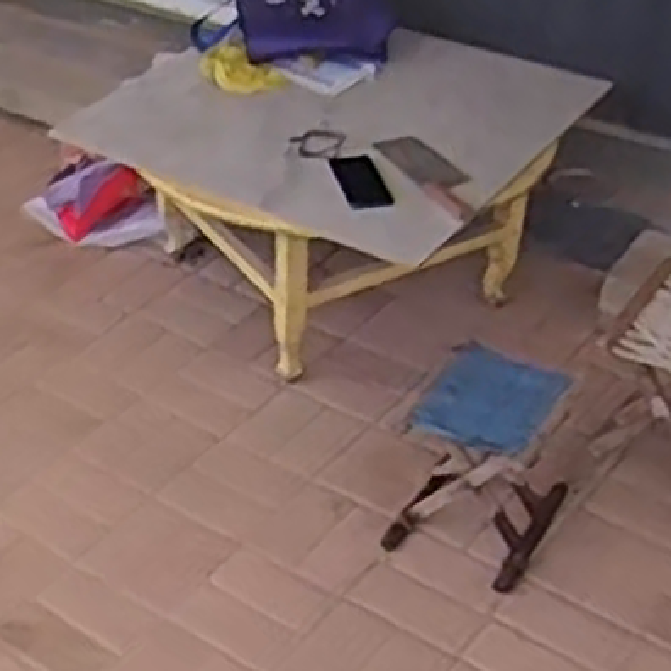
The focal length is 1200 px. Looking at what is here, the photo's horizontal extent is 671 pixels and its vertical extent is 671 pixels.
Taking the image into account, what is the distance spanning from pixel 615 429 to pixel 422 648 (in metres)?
0.529

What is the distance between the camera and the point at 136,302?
2304 millimetres

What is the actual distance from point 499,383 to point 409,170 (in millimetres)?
408

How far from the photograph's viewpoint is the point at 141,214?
7.658 feet

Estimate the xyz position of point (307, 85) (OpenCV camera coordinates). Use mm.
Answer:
(-54, -439, 2174)

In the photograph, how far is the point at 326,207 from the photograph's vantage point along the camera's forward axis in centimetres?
195.2

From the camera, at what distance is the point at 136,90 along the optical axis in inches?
84.55

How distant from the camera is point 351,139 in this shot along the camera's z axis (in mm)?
2091

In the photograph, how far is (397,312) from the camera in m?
2.296

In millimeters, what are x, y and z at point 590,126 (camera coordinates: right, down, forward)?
(454, -374, 2290)

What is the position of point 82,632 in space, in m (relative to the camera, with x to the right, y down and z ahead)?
(-0.367, 0.433, 1.691)

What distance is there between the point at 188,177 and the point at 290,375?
392 millimetres

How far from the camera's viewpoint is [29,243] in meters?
2.388

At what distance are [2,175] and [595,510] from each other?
1400 millimetres

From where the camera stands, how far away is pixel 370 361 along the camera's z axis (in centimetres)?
218.2

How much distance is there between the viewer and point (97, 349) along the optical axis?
7.128 feet

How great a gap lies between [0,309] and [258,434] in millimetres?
579

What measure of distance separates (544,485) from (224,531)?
0.513 metres
